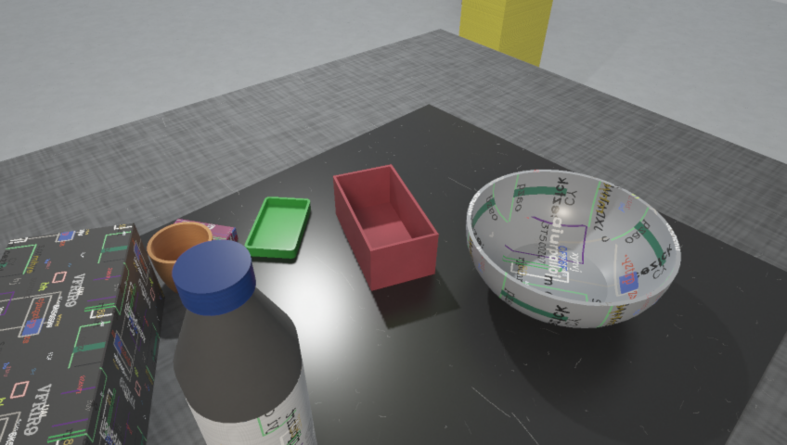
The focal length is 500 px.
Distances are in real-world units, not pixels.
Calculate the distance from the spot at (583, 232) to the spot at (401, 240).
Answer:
~16.6cm
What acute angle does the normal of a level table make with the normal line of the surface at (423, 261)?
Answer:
~90°
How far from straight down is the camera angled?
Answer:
~50°
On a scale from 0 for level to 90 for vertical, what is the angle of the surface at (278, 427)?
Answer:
~90°
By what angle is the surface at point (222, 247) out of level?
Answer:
~0°
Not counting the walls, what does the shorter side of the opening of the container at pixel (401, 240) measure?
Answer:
~5.4cm
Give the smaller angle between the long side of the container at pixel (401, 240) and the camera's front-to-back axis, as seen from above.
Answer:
~22°
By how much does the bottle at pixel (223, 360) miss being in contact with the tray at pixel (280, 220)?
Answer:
~15.7cm
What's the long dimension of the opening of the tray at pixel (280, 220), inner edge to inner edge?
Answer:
~7.1cm
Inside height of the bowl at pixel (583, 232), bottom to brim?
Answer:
~5.7cm
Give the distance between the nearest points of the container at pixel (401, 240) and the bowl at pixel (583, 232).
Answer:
~2.2cm
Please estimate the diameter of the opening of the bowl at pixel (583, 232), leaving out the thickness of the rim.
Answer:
~15.4cm
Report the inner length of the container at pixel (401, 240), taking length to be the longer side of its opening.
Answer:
~10.5cm
